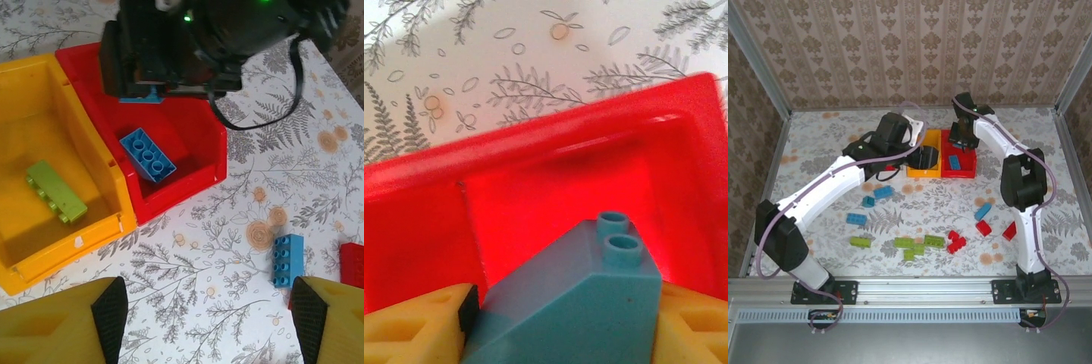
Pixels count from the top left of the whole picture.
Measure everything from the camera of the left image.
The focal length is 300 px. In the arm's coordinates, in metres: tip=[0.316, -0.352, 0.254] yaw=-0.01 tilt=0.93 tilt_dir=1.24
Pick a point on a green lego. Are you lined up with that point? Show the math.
Green lego: pixel (56, 191)
Spot straight below the gripper: (121, 305)
Offset right in the image ≈ -0.074 m
Offset up in the image ≈ 0.098 m
Image right, in the arm's axes = (cos(yaw), sin(yaw)) = (cos(-0.01), sin(-0.01)) = (1.000, -0.010)
Image up, in the arm's axes = (-sin(yaw), cos(yaw)) = (0.010, 1.000)
Move = offset right × image right + offset up × image up = -0.074 × (1.000, -0.010) + 0.098 × (0.010, 1.000) = (-0.073, 0.099) m
Goal = tip + move = (0.316, -0.352) + (-0.073, 0.099) = (0.243, -0.253) m
Distance to move = √((-0.073)² + 0.099²) = 0.123 m
Lined up (within 0.02 m)? 0.123 ≥ 0.02, so no
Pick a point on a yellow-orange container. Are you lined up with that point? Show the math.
Yellow-orange container: pixel (66, 243)
Spot straight below the gripper: (121, 305)
Offset right in the image ≈ -0.057 m
Offset up in the image ≈ 0.049 m
Image right, in the arm's axes = (cos(yaw), sin(yaw)) = (cos(-0.01), sin(-0.01)) = (1.000, -0.010)
Image up, in the arm's axes = (-sin(yaw), cos(yaw)) = (0.010, 1.000)
Move = offset right × image right + offset up × image up = -0.057 × (1.000, -0.010) + 0.049 × (0.010, 1.000) = (-0.057, 0.050) m
Goal = tip + move = (0.316, -0.352) + (-0.057, 0.050) = (0.259, -0.302) m
Distance to move = √((-0.057)² + 0.050²) = 0.076 m
Lined up (within 0.02 m)? 0.076 ≥ 0.02, so no
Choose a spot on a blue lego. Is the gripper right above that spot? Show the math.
Blue lego: pixel (287, 260)
Spot straight below the gripper: (121, 305)
Offset right in the image ≈ 0.185 m
Offset up in the image ≈ 0.048 m
Image right, in the arm's axes = (cos(yaw), sin(yaw)) = (cos(-0.01), sin(-0.01)) = (1.000, -0.010)
Image up, in the arm's axes = (-sin(yaw), cos(yaw)) = (0.010, 1.000)
Move = offset right × image right + offset up × image up = 0.185 × (1.000, -0.010) + 0.048 × (0.010, 1.000) = (0.185, 0.046) m
Goal = tip + move = (0.316, -0.352) + (0.185, 0.046) = (0.501, -0.306) m
Distance to move = √(0.185² + 0.046²) = 0.191 m
Lined up (within 0.02 m)? 0.191 ≥ 0.02, so no
